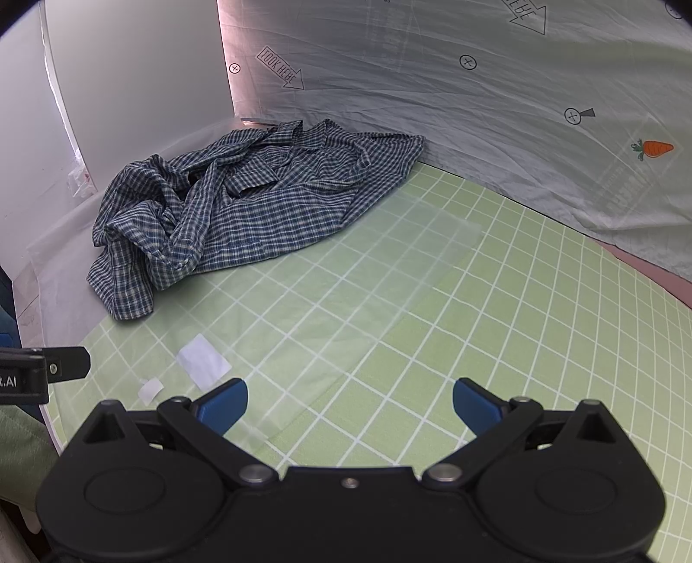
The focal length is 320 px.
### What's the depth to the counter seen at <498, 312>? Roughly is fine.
37 cm

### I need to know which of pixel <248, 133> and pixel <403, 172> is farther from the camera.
pixel <248, 133>

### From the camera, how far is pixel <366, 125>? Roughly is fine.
62 cm

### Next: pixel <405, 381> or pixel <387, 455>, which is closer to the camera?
pixel <387, 455>

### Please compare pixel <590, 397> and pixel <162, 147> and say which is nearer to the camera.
pixel <590, 397>

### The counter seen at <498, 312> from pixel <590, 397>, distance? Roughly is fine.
16 cm

